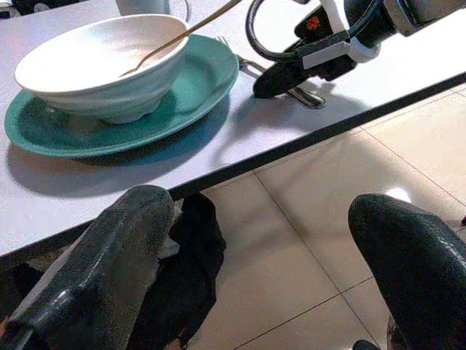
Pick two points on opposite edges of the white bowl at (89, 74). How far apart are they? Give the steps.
Physical size ≈ 12.1 cm
Edge pixels: (20, 85), (183, 60)
Size in the image = sqrt((183 - 20)^2 + (85 - 60)^2) = 165 px
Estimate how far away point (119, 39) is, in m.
0.31
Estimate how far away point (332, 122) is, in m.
0.24
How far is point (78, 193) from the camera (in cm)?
21.8
